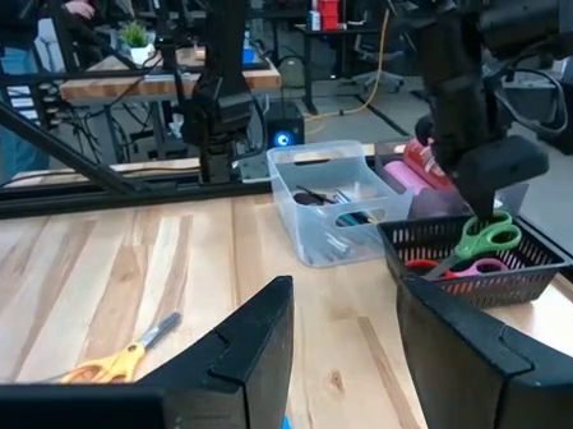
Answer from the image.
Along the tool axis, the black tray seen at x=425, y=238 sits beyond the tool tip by 0.34 meters.
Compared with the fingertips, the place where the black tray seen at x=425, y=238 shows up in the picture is higher.
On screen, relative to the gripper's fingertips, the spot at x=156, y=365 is lower.
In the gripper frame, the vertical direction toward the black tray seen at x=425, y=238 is down.
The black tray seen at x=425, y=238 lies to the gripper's right.
